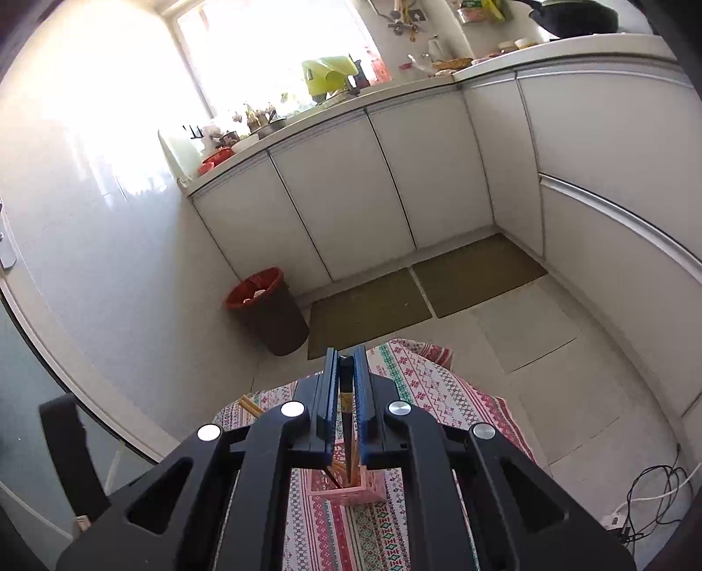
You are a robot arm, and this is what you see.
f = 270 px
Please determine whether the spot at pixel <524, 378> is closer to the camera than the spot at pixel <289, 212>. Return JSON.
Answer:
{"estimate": true}
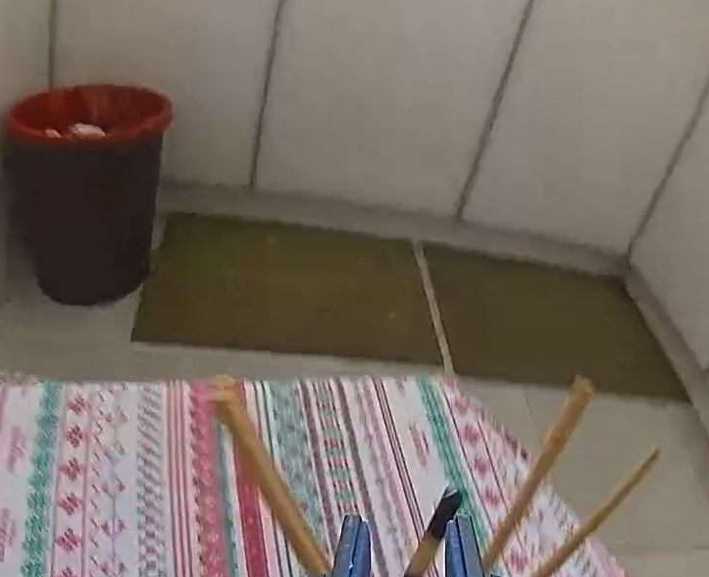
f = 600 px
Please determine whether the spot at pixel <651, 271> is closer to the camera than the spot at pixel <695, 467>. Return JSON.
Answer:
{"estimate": false}
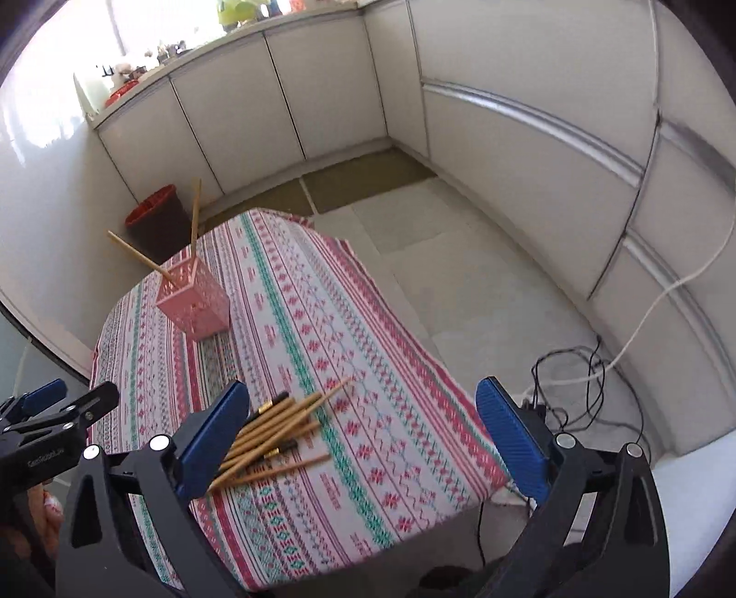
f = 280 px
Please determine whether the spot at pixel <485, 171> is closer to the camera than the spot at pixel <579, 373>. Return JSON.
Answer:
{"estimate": false}
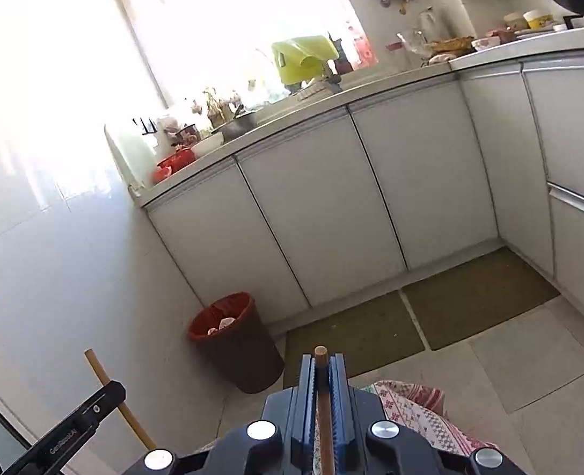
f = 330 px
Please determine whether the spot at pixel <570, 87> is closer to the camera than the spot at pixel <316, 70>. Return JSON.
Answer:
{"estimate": true}
